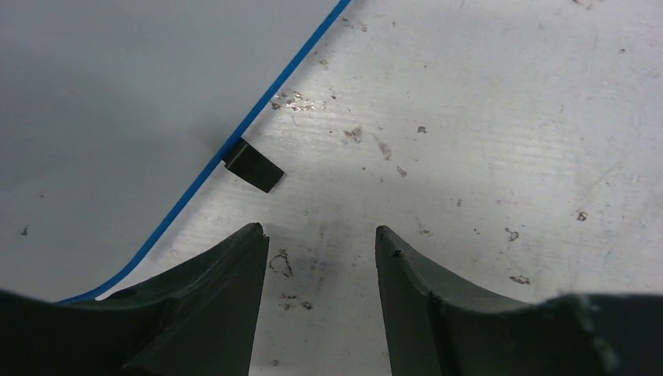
From the end effector fingertips to the whiteboard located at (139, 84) it is 0.109 m.
Seen from the wrist camera, the blue strip is offset from the fingertips by 0.076 m left.
From the look of it, the blue strip is 0.165 m from the camera.
